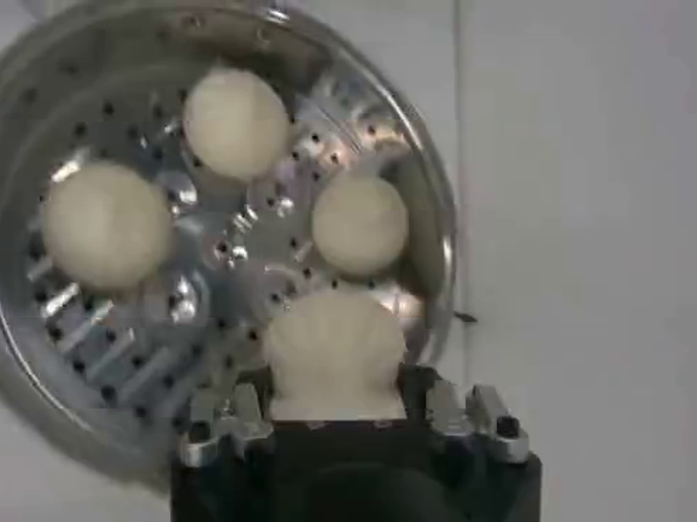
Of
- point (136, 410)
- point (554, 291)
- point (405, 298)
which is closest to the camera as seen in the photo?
point (136, 410)

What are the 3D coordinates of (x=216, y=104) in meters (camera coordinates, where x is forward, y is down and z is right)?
(0.302, -0.104, -0.088)

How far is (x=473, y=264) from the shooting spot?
58.9 cm

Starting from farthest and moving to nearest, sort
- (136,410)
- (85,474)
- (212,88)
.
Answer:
(85,474), (212,88), (136,410)

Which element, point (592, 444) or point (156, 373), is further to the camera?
point (592, 444)

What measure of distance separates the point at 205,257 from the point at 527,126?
46.2cm

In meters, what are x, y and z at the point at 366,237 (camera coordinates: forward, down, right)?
(0.321, -0.016, 0.012)

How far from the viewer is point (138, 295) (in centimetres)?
29.0

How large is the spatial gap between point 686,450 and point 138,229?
0.76 meters

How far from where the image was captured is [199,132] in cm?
30.5

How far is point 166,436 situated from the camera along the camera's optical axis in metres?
0.28

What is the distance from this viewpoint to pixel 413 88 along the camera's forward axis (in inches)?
24.32

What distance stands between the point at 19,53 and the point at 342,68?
19.6cm

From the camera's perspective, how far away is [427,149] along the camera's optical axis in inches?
12.62

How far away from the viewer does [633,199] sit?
2.130 ft

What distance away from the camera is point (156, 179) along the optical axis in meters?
0.31

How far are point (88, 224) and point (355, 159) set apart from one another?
0.20 metres

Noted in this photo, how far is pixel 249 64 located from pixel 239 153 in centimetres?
8.4

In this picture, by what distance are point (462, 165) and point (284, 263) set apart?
0.37m

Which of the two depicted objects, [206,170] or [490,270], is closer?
[206,170]

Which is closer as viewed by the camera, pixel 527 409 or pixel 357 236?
pixel 357 236

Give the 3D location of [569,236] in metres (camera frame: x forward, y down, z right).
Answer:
(0.638, -0.033, 0.294)

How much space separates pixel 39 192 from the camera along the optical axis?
0.915ft
